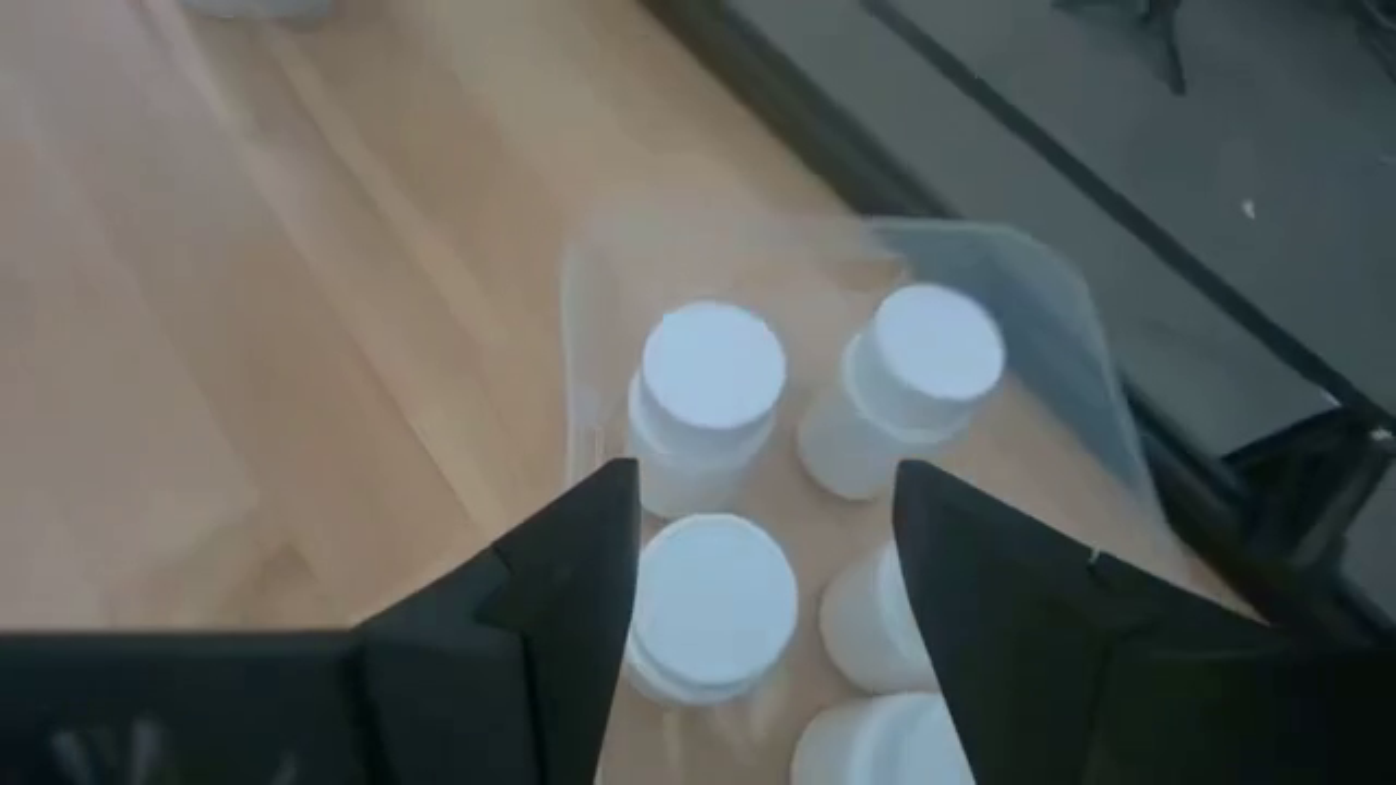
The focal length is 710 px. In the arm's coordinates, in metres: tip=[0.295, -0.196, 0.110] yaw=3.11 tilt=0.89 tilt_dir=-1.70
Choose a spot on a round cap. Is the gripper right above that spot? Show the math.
Round cap: at (714, 592)
Going straight down, the gripper lands at: (718, 588)
Gap right in the picture ≈ -0.001 m
Gap up in the picture ≈ -0.001 m
Picture right, in the arm's axes = (cos(yaw), sin(yaw)) = (cos(3.11), sin(3.11)) = (-1.000, 0.032)
Picture up, in the arm's axes = (-sin(yaw), cos(yaw)) = (-0.032, -1.000)
Move = gap right × picture right + gap up × picture up = -0.001 × (-1.000, 0.032) + (-0.001) × (-0.032, -1.000) = (0.001, 0.001) m
Target = tip + move = (0.295, -0.196) + (0.001, 0.001) = (0.296, -0.195) m
Distance to move = √(0.001² + 0.001²) = 0.001 m
Lined up (within 0.02 m)? 0.001 < 0.02, so yes
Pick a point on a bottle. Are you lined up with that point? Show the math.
Bottle: at (923, 358)
Going straight down, the gripper lands at: (718, 588)
Gap right in the picture ≈ 0.051 m
Gap up in the picture ≈ 0.058 m
Picture right, in the arm's axes = (cos(yaw), sin(yaw)) = (cos(3.11), sin(3.11)) = (-1.000, 0.032)
Picture up, in the arm's axes = (-sin(yaw), cos(yaw)) = (-0.032, -1.000)
Move = gap right × picture right + gap up × picture up = 0.051 × (-1.000, 0.032) + 0.058 × (-0.032, -1.000) = (-0.053, -0.056) m
Target = tip + move = (0.295, -0.196) + (-0.053, -0.056) = (0.242, -0.252) m
Distance to move = √((-0.053)² + (-0.056)²) = 0.077 m
Lined up (within 0.02 m)? 0.077 ≥ 0.02, so no
